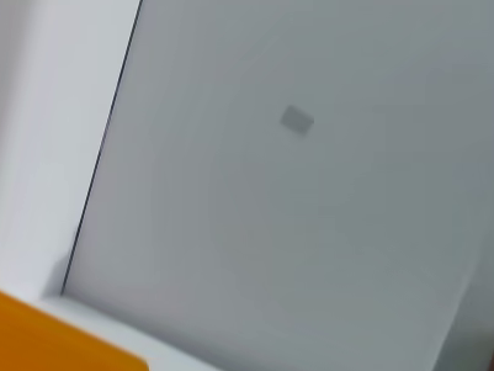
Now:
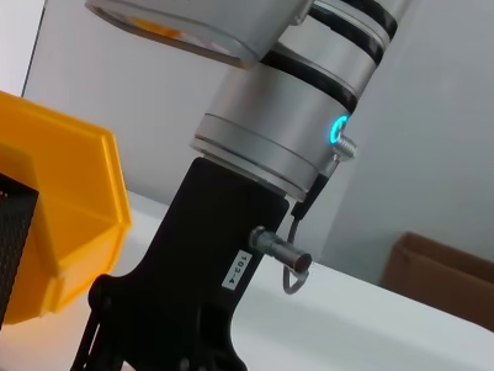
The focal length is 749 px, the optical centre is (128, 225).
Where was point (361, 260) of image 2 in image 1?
[459, 365]
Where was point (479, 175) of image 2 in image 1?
out of view
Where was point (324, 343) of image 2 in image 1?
out of view
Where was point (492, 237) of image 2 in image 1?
out of view
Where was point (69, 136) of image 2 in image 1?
[99, 366]
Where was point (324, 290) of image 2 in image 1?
out of view
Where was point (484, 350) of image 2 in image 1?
out of view
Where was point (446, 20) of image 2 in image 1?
out of view
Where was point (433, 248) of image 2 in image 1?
out of view
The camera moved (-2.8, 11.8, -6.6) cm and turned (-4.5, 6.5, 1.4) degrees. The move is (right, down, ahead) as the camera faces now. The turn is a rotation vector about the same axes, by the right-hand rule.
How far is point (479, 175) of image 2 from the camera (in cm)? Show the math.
Same point in image 1: out of view, so can't triangulate
Estimated depth ~ 265.5 cm
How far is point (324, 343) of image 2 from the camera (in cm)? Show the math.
Same point in image 1: out of view, so can't triangulate
Estimated depth ~ 61.5 cm
